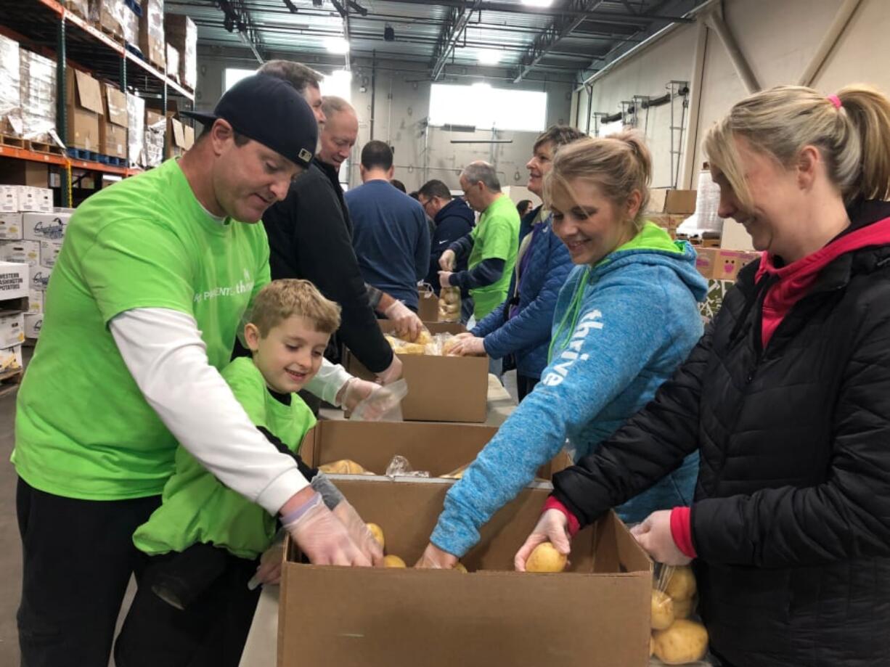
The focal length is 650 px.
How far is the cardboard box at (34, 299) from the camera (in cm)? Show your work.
Edges: (33, 287), (30, 314)
Real span ~ 20.7 cm
Span in the image = sqrt((33 - 30)**2 + (314 - 287)**2) = 27 px
Distance from the camera = focal length * real span / span in the image = 650 * 20.7 / 27 = 498.3 cm
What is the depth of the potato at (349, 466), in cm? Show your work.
Edges: (319, 469), (368, 470)
Real span ~ 10.8 cm
Span in the image = sqrt((368 - 319)**2 + (470 - 469)**2) = 49 px
Distance from the camera = focal length * real span / span in the image = 650 * 10.8 / 49 = 143.3 cm
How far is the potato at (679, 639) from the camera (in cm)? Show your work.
Edges: (651, 642), (708, 642)
Real span ~ 8.7 cm
Span in the image = 708 - 651 = 57 px
Distance from the camera = focal length * real span / span in the image = 650 * 8.7 / 57 = 99.2 cm
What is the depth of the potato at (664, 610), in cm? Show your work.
Edges: (658, 590), (657, 631)
Real span ~ 6.4 cm
Span in the image = sqrt((658 - 657)**2 + (631 - 590)**2) = 41 px
Distance from the camera = focal length * real span / span in the image = 650 * 6.4 / 41 = 101.5 cm
